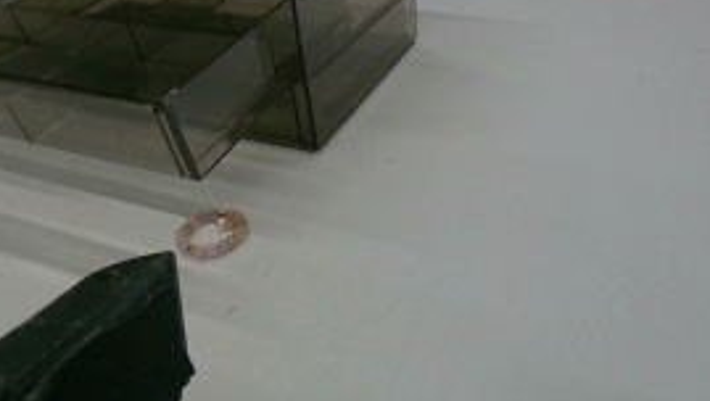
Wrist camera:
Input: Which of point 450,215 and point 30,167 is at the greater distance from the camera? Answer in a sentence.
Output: Comparing how far point 450,215 and point 30,167 are from the camera, the farther is point 30,167.
